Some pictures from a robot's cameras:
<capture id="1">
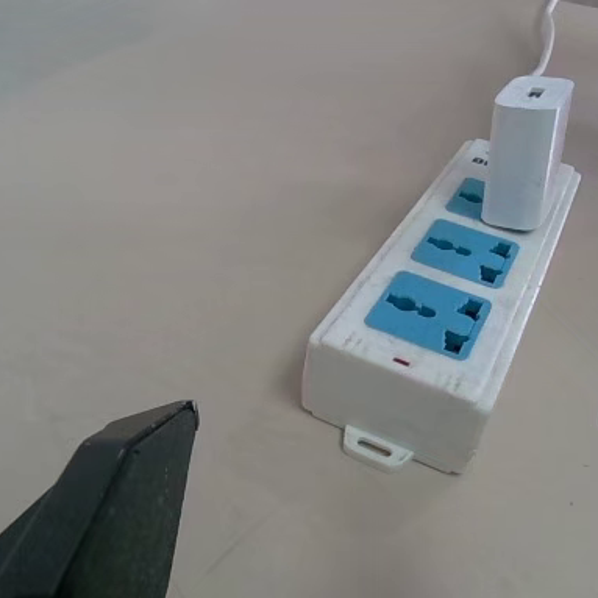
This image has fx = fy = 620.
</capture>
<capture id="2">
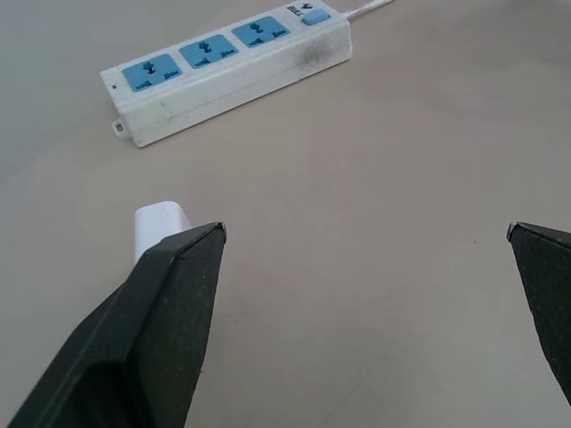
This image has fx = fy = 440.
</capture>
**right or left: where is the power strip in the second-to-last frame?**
right

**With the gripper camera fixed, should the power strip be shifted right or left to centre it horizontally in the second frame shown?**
right

